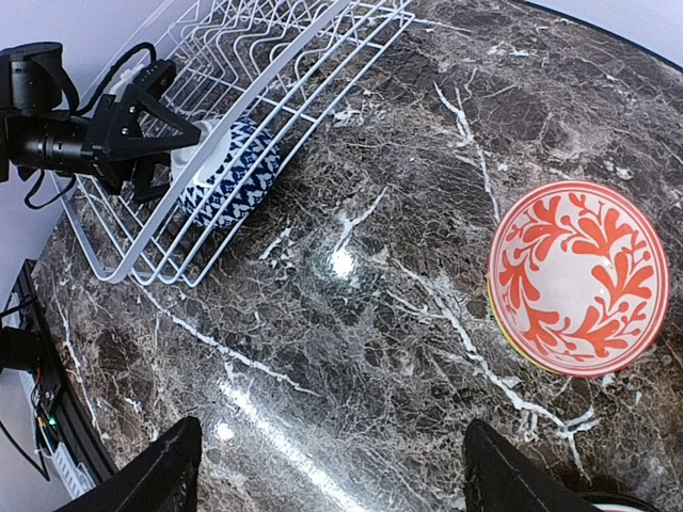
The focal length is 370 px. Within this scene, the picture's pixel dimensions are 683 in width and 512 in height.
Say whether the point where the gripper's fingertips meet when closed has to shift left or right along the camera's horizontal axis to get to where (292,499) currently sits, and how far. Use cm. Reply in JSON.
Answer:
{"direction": "left", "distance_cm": 3.2}

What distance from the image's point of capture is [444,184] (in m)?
0.286

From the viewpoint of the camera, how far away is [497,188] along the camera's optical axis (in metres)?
0.268

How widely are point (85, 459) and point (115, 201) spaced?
1.147 feet

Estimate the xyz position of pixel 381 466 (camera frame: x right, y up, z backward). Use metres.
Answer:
(0.037, -0.155, -0.238)

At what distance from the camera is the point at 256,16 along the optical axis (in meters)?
0.468

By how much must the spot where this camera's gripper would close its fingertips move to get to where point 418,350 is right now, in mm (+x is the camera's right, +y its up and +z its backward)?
(63, -16, -162)

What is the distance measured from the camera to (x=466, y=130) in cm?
29.3

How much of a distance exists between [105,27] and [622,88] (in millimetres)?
714

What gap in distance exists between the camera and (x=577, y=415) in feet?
0.652

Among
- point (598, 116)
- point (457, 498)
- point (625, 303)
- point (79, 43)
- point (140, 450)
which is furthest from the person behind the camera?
point (79, 43)

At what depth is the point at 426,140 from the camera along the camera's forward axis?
0.304 metres

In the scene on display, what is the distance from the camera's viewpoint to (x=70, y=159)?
0.268m

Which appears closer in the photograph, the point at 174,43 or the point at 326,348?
the point at 326,348

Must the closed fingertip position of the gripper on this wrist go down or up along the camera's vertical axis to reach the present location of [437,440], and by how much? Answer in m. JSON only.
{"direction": "down", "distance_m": 0.078}

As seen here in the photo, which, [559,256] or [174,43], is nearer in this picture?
[559,256]

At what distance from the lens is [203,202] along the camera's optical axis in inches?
11.07

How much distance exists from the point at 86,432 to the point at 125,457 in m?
0.083

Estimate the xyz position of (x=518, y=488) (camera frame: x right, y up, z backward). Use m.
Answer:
(0.040, -0.050, -0.060)

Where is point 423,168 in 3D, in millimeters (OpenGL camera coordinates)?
(77, 75, -297)

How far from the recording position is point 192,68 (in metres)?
0.481

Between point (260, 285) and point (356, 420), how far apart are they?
143 millimetres

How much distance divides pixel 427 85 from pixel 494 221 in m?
0.153

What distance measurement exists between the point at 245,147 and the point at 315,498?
28.6 centimetres

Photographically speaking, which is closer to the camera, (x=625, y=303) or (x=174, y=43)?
(x=625, y=303)

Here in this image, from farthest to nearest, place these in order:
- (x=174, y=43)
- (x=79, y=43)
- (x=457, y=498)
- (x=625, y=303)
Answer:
1. (x=174, y=43)
2. (x=79, y=43)
3. (x=457, y=498)
4. (x=625, y=303)

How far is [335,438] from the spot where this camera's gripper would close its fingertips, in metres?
0.185
